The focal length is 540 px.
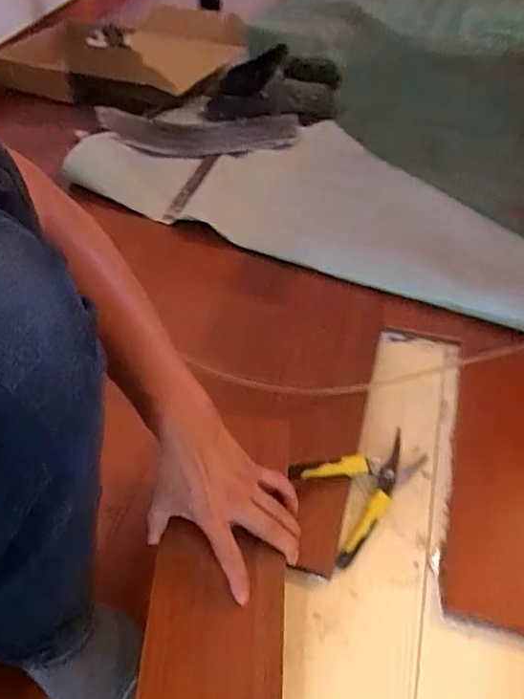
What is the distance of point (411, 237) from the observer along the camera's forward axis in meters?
1.142

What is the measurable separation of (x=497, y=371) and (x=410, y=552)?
323mm

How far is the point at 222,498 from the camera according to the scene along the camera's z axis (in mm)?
510

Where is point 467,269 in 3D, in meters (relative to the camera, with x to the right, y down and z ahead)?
(0.395, -0.154, 1.050)

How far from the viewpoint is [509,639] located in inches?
22.03

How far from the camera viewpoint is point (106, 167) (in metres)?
1.110

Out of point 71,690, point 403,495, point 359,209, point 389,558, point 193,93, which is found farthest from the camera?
point 193,93

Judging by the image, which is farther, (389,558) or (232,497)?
(389,558)

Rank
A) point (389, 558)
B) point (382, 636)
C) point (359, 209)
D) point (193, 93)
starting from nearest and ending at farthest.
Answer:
1. point (382, 636)
2. point (389, 558)
3. point (359, 209)
4. point (193, 93)

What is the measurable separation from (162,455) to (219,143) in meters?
0.920

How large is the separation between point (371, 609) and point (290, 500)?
15.7 centimetres

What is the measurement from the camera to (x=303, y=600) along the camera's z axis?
58.8 centimetres

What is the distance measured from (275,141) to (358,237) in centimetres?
30.3

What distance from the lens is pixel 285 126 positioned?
49.57 inches

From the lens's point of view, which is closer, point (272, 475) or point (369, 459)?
point (272, 475)

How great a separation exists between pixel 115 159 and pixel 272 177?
13.72 inches

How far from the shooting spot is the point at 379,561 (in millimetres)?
614

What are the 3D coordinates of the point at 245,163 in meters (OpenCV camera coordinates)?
(-0.038, -0.416, 1.221)

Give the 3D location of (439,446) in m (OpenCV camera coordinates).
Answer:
(0.242, 0.132, 0.735)

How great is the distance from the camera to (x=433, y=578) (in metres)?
0.605

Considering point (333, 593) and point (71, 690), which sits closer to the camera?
point (71, 690)

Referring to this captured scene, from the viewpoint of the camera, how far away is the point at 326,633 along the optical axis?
1.864ft

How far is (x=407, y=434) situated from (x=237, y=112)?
0.917 meters
